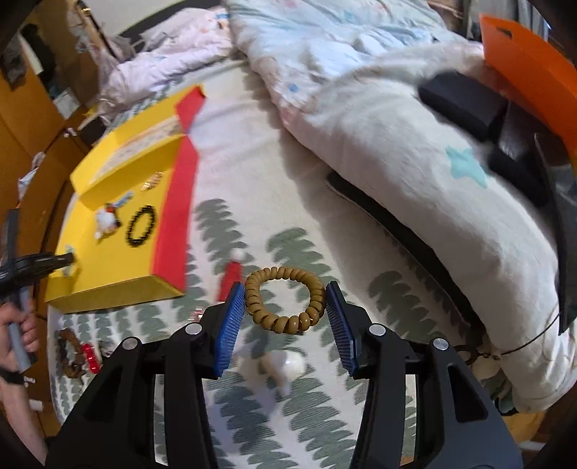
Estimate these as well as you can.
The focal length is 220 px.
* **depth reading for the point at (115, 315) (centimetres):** 24.1
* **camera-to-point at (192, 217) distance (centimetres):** 28.1
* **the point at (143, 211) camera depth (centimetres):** 30.6
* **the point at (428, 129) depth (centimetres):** 15.8
